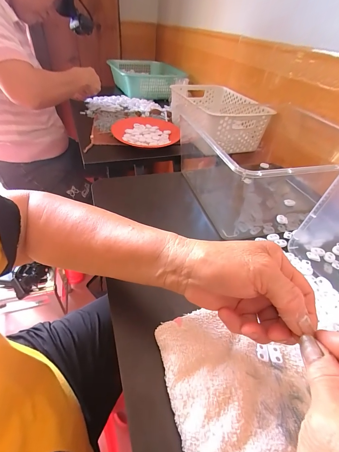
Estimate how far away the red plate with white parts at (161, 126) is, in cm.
67.6
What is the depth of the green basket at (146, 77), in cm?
108.1
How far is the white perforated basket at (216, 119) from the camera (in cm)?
72.6
